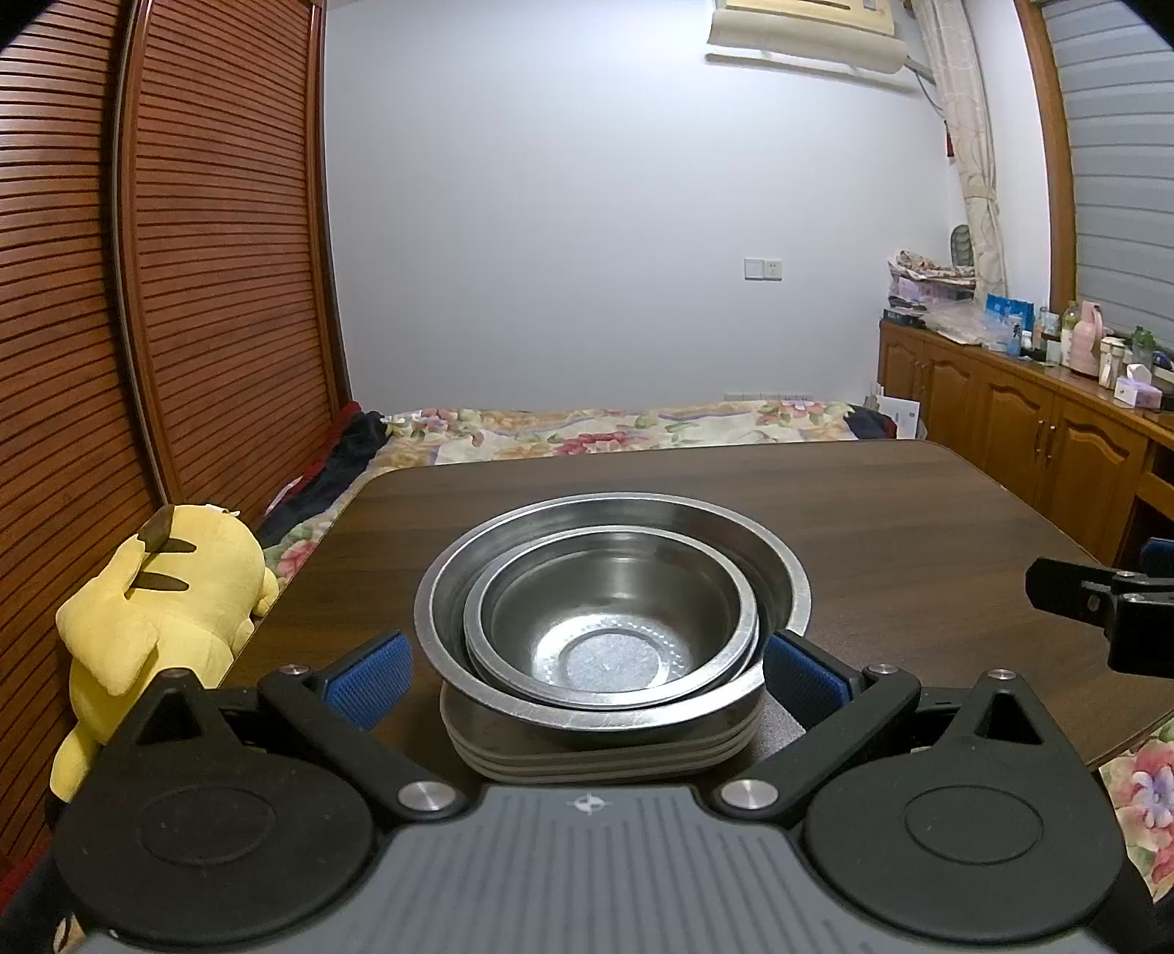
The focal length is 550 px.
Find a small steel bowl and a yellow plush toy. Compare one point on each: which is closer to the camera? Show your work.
Small steel bowl: at (585, 617), depth ≈ 28.0 cm
Yellow plush toy: at (177, 594), depth ≈ 52.2 cm
Compare the depths: 28.0 < 52.2
Closer to the camera: small steel bowl
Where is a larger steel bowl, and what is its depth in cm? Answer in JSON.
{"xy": [776, 574], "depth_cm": 23.5}
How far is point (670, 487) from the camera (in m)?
0.48
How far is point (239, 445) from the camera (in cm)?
87.1
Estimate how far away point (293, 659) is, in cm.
28.6
